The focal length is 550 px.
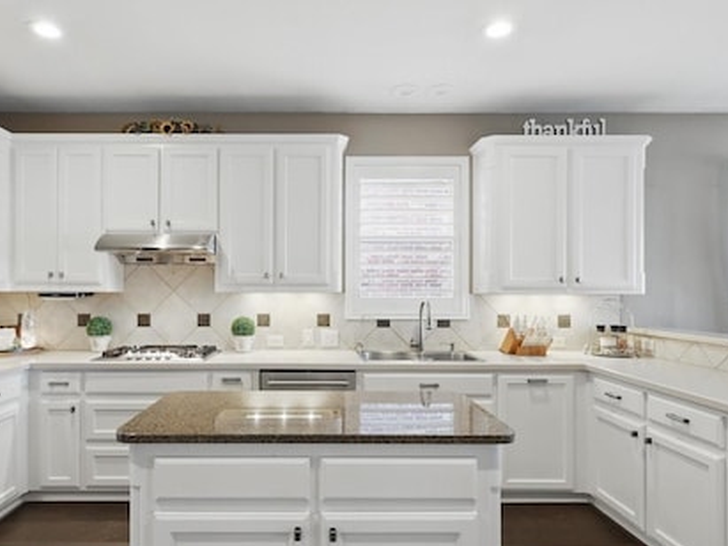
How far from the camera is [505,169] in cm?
384

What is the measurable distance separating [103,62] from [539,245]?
295 centimetres

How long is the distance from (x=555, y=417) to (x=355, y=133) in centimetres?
236

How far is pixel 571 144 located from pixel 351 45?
5.69 ft

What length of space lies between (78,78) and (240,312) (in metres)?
1.84

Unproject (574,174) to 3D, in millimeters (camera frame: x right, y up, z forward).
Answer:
(1386, 649, 3861)

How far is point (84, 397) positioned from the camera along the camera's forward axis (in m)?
3.24

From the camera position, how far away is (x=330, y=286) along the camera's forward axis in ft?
12.3

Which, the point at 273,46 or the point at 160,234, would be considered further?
the point at 160,234

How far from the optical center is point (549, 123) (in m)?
4.23

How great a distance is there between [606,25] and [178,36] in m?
2.14

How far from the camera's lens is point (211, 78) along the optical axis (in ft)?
11.0

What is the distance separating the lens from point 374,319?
405cm

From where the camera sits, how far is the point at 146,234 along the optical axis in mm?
3576

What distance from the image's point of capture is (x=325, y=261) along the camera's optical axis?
3729mm

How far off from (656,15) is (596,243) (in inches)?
58.8

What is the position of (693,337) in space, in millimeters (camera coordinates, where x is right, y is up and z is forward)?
(1902, -384, 3407)

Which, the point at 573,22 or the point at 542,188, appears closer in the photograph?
the point at 573,22

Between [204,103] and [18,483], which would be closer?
[18,483]

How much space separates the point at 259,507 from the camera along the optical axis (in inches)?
62.6

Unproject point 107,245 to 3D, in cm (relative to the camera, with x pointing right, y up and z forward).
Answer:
(-169, 18, 349)
